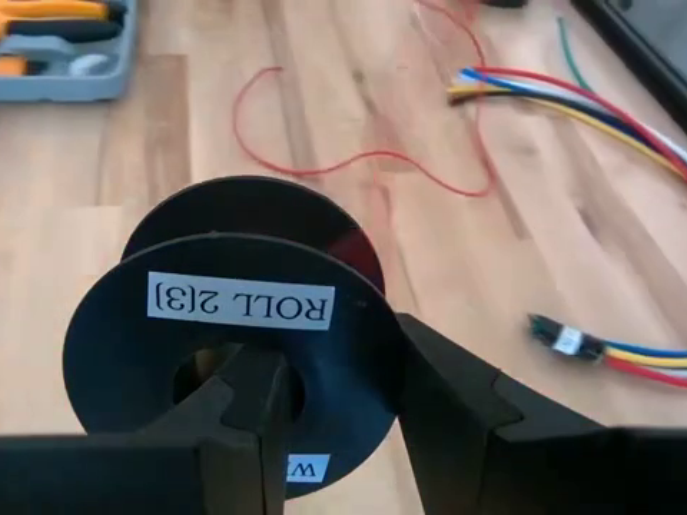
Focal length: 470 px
[INFO] farther target (pixel (206, 83), pixel (660, 302)): pixel (206, 83)
[INFO] pixel (205, 231) or pixel (543, 99) farther away: pixel (543, 99)
[INFO] front-most of pixel (424, 259), pixel (219, 55): pixel (424, 259)
[INFO] distance from camera to pixel (674, 133): 41.0 cm
[INFO] straight-line distance pixel (660, 302) to pixel (205, 231): 31.0 cm
[INFO] 3D distance between pixel (674, 133) and pixel (543, 99): 11.1 cm
